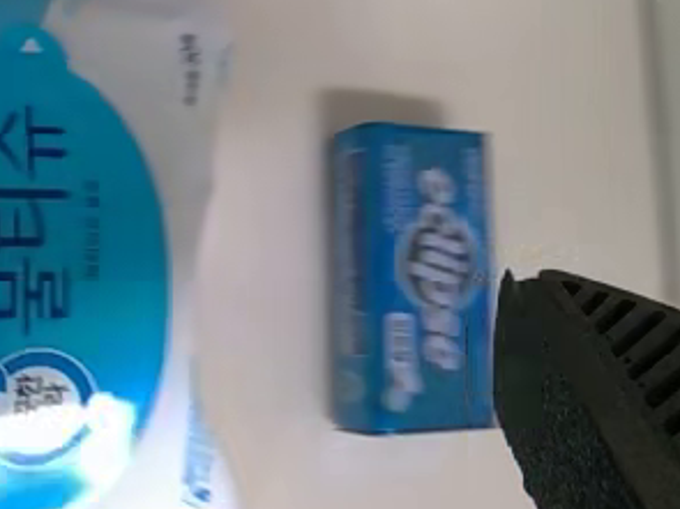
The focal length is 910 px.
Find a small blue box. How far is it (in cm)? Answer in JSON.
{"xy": [413, 245], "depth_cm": 22.7}
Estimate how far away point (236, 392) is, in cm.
22.4
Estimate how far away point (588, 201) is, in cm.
27.8
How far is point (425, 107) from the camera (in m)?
0.256
